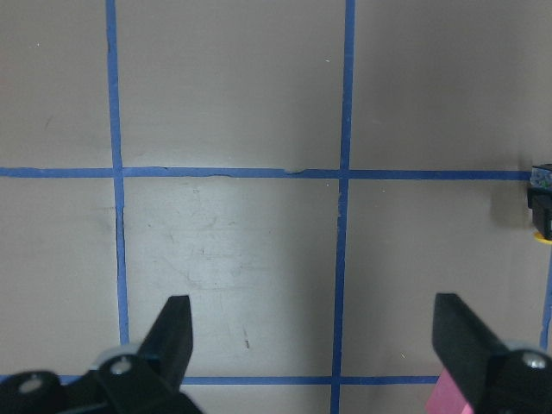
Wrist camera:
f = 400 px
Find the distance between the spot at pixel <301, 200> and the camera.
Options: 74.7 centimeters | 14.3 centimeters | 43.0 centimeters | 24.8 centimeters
43.0 centimeters
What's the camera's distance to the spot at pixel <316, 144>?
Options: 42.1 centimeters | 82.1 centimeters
42.1 centimeters
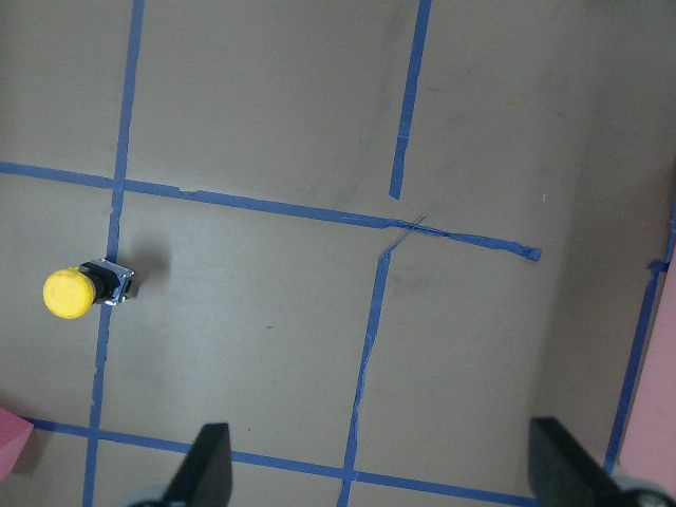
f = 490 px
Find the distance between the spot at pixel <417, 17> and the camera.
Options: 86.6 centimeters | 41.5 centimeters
41.5 centimeters
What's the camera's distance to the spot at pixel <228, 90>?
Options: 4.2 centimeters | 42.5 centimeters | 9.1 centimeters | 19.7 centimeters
42.5 centimeters
